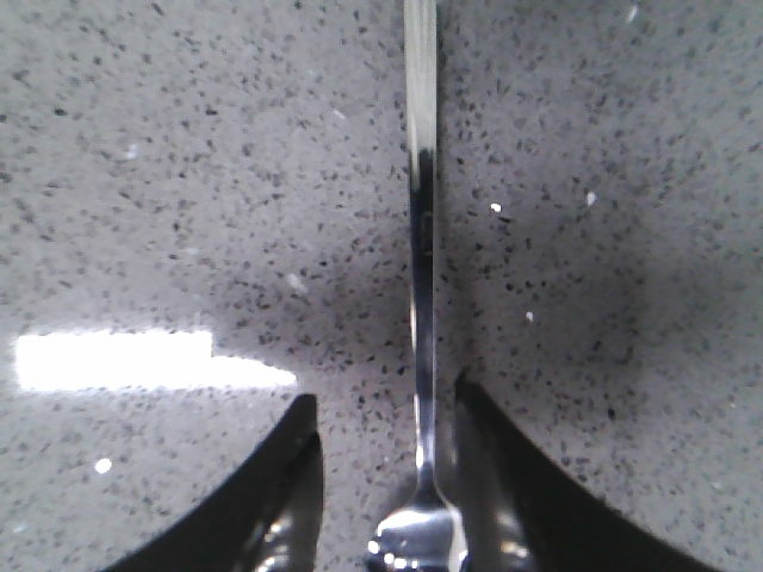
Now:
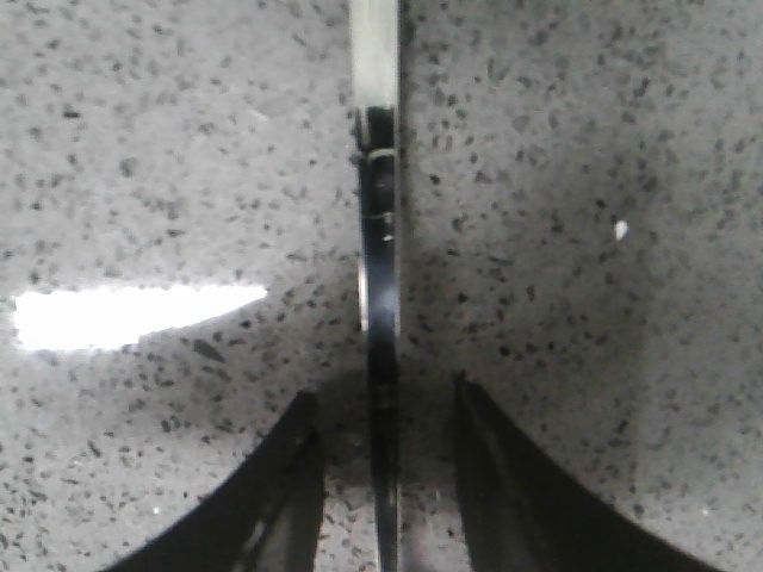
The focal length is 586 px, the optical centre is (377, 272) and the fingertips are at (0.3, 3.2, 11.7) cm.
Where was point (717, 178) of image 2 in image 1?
[657, 163]
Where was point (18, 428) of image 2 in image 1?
[153, 338]
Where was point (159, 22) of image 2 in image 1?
[274, 51]
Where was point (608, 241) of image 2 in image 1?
[582, 206]
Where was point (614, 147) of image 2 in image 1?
[584, 140]
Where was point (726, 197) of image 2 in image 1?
[664, 176]
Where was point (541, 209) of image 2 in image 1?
[534, 183]
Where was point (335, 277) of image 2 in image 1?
[388, 229]
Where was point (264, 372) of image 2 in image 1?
[335, 299]
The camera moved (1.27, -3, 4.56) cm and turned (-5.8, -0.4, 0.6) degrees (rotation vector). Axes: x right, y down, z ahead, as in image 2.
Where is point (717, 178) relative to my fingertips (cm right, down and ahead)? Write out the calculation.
Match in image 1: (657, 163)
Lens distortion: small
With the camera's turn undone = (657, 163) rotated by (5.8, 0.4, -0.6) degrees = (668, 97)
Disparity in y = 97 - 178 = -81 px
Pixels from centre = 97 - 272 = -175 px
Depth = (focal length × move down - pixels from centre × move ahead) / disparity = (586 × (-3) - (-175) × 4.56) / (-81) = (-1758 - (-798)) / (-81) = -960 / (-81) = 11.9 cm
Right of the camera = (x - centre x) × depth / focal length = (717 - 377) × 11.9 / 586 = 6.9 cm
Down from the camera = (y - centre y) × depth / focal length = (178 - 272) × 11.9 / 586 = -1.9 cm
Offset = (right, down, depth) - fingertips = (6.9, -1.9, 11.9) - (0.3, 3.2, 11.7) = (6.6, -5.1, 0.2) cm
Between the fingers? no
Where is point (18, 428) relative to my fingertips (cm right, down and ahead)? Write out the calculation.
Match in image 1: (153, 338)
Lens distortion: small
With the camera's turn undone = (153, 338) rotated by (5.8, 0.4, -0.6) degrees = (159, 281)
Disparity in y = 281 - 428 = -147 px
Pixels from centre = 281 - 272 = 9 px
Depth = (focal length × move down - pixels from centre × move ahead) / disparity = (586 × (-3) - 9 × 4.56) / (-147) = (-1758 - 41.04) / (-147) = -1799.04 / (-147) = 12.2 cm
Right of the camera = (x - centre x) × depth / focal length = (18 - 377) × 12.2 / 586 = -7.5 cm
Down from the camera = (y - centre y) × depth / focal length = (428 - 272) × 12.2 / 586 = 3.2 cm
Offset = (right, down, depth) - fingertips = (-7.5, 3.2, 12.2) - (0.3, 3.2, 11.7) = (-7.8, 0.0, 0.5) cm
Between the fingers? no
